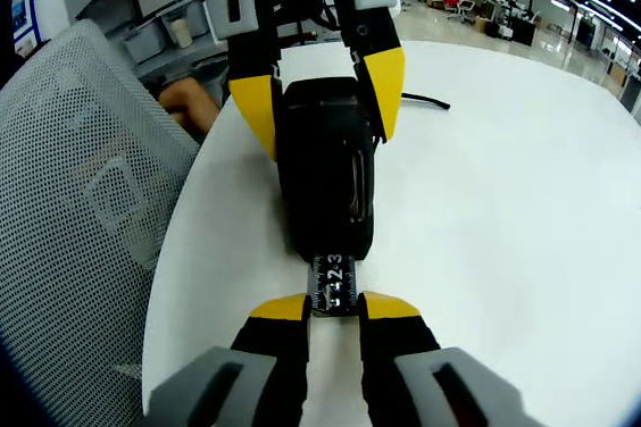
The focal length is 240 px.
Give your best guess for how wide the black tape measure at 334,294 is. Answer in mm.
About 22 mm
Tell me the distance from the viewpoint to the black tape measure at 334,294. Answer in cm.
About 10.9 cm
